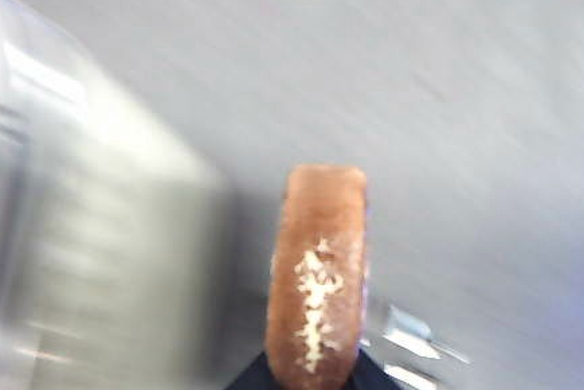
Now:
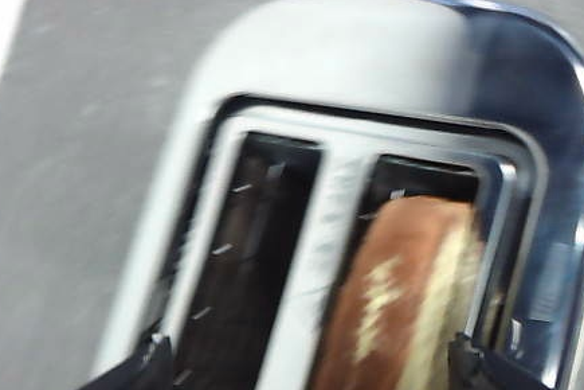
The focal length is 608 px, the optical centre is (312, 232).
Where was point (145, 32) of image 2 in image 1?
out of view
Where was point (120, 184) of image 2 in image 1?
out of view
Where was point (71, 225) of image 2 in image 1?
out of view
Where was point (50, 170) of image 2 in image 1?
out of view
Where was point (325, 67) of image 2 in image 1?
out of view
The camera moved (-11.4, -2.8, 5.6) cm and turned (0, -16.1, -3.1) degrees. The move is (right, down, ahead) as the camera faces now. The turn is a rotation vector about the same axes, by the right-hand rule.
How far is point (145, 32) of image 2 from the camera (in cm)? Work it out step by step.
In image 1: out of view, so can't triangulate
Estimated depth ≈ 50.7 cm
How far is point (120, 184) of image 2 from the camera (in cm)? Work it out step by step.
In image 1: out of view, so can't triangulate
Estimated depth ≈ 48.7 cm
